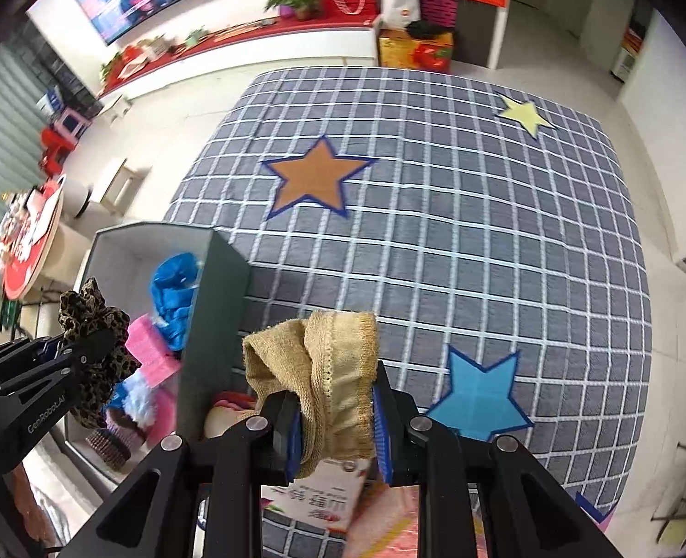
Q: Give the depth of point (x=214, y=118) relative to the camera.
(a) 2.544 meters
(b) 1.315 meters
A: (b) 1.315 meters
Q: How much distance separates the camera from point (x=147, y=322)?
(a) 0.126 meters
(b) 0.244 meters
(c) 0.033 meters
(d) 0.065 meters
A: (b) 0.244 meters
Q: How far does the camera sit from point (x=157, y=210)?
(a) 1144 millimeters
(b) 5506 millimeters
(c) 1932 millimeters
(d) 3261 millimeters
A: (a) 1144 millimeters
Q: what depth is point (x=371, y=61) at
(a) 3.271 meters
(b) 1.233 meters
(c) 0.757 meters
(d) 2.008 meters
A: (b) 1.233 meters
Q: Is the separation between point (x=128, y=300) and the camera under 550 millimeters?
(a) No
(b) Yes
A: (b) Yes
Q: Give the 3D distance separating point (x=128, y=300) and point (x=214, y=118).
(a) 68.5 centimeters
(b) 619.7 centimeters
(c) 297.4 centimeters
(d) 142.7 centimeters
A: (d) 142.7 centimeters
